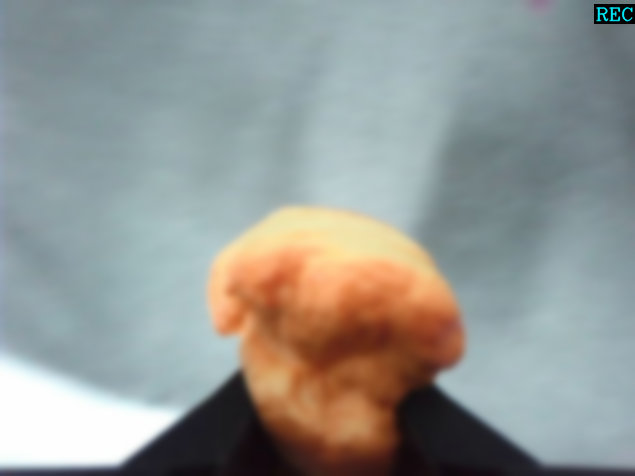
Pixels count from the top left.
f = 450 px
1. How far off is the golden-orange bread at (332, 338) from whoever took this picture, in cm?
7.4 cm
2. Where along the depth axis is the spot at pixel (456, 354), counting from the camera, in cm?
8.0 cm
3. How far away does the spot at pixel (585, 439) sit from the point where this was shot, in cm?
21.5 cm
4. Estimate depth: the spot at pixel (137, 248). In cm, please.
26.2 cm
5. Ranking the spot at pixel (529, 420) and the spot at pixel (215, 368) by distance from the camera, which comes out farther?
the spot at pixel (215, 368)
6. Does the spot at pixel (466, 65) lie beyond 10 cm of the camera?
yes
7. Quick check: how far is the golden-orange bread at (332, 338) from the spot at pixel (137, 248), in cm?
21.8 cm
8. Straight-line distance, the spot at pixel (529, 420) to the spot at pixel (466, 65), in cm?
17.5 cm
